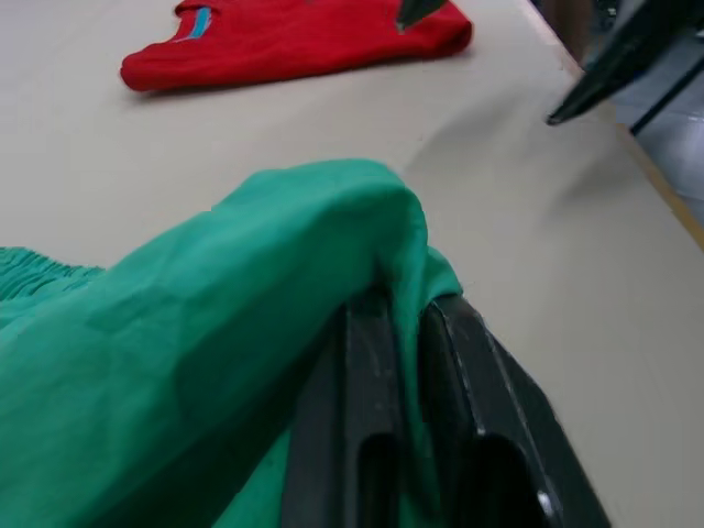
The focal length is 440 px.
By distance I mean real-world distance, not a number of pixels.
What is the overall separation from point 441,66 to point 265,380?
10.45 inches

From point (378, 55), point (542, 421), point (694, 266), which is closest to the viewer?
point (542, 421)

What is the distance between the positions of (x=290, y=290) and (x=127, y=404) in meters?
0.029

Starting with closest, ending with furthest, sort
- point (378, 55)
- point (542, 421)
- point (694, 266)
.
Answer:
point (542, 421), point (694, 266), point (378, 55)

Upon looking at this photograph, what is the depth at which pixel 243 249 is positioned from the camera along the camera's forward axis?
0.226ft

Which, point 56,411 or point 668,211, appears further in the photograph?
point 668,211

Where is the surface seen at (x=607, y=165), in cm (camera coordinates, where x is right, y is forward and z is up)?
(11.2, 18.7, 4.2)

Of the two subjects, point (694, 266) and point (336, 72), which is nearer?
point (694, 266)

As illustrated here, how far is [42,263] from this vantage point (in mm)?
160

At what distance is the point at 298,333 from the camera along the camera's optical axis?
74mm

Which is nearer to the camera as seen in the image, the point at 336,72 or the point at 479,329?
the point at 479,329

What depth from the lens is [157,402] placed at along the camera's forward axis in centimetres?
6.3

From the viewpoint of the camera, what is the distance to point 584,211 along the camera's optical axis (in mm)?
167

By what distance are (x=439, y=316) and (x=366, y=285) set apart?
0.015 metres

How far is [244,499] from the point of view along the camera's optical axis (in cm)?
6.7

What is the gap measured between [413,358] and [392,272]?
0.017 metres

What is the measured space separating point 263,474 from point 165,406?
20mm

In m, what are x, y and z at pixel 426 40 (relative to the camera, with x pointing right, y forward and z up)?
(0.046, 0.268, 0.139)

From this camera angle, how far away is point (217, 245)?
2.79 inches

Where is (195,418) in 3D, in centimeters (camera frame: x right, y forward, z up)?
(-2.5, 6.7, -2.4)

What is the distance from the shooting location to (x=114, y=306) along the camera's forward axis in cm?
6.8

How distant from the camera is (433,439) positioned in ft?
0.222
